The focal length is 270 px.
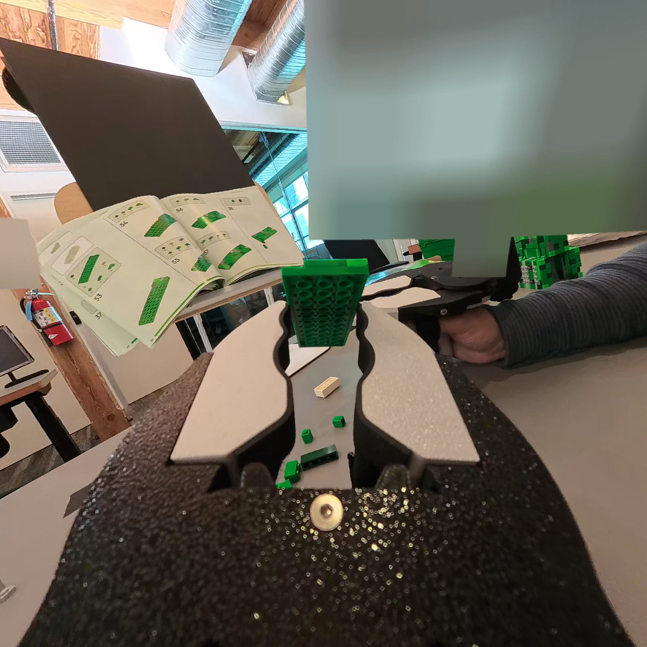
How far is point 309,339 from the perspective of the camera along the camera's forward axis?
0.160m

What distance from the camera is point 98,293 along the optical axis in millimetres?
342

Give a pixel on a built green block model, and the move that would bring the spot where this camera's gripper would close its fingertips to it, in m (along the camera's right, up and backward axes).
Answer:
(549, 259), offset (0.351, 0.091, -0.278)

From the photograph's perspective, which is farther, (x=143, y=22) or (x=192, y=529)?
(x=143, y=22)

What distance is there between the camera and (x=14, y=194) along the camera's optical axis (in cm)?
265.6

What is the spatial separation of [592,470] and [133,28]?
370.0 centimetres

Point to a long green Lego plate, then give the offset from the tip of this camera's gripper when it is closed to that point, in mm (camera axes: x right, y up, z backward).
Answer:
[324, 301], offset (0, 1, 22)

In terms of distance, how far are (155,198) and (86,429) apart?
11.701 ft

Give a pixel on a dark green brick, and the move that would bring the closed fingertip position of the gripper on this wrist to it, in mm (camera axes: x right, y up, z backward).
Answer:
[319, 457], offset (-3, -122, -85)

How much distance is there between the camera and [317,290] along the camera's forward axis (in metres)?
0.114

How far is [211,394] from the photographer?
0.255 feet

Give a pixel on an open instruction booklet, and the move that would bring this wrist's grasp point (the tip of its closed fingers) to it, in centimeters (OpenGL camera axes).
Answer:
[168, 252], offset (-21.0, 8.7, -22.3)

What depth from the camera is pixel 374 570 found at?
43mm

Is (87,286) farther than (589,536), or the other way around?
(87,286)

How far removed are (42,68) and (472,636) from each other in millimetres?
701

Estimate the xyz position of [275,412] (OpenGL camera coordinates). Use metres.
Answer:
(-0.013, -0.024, -0.073)

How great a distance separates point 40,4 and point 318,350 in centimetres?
338.0

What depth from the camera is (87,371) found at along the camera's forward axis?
1916 millimetres

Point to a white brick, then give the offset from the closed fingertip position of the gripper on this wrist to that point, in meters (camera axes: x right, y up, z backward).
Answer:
(327, 387), offset (0.005, -0.089, -0.197)

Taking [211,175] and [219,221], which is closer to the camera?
[219,221]

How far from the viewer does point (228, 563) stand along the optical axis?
1.71 inches

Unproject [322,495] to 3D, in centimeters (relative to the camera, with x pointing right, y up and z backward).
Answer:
(0.0, -3.3, -5.2)
